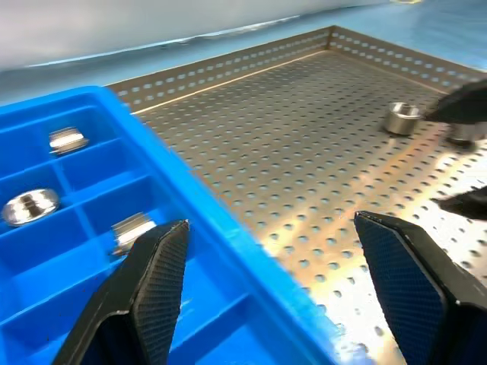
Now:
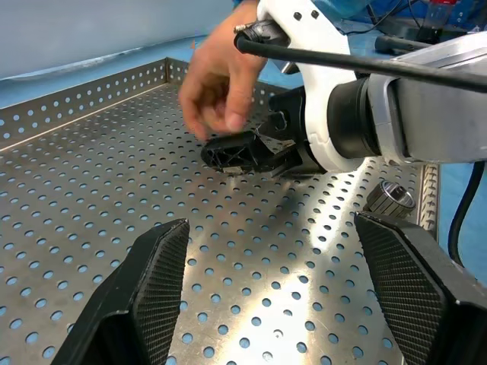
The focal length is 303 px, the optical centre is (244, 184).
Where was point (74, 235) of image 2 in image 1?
[261, 160]
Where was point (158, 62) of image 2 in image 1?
[323, 30]
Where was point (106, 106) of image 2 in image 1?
[274, 66]
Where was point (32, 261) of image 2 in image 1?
[235, 170]
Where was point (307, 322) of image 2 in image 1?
hidden
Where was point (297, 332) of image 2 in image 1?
hidden
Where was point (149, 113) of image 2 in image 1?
[310, 77]
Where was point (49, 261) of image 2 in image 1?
[246, 173]
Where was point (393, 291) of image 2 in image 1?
on the gripper
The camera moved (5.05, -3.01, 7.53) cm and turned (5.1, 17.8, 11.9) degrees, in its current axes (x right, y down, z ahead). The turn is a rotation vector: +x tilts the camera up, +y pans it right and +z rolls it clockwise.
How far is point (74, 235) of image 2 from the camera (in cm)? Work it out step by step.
Match in image 1: (261, 160)
Lens distortion: small
Corrected for the turn = (261, 160) rotated by (-5.1, -17.8, -11.9) degrees = (163, 194)
Parallax in x = 163 - 74 = 89 px
Pixels from centre = 163 - 244 = -81 px
Depth = (focal length * move right - pixels from centre * move ahead) / parallax = (303 * 5.05 - (-81) * 7.53) / 89 = (1530.15 - (-609.93)) / 89 = 2140.08 / 89 = 24.0 cm
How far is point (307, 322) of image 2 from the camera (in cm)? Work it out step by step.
Match in image 1: hidden, so can't triangulate
Depth ~ 19.0 cm
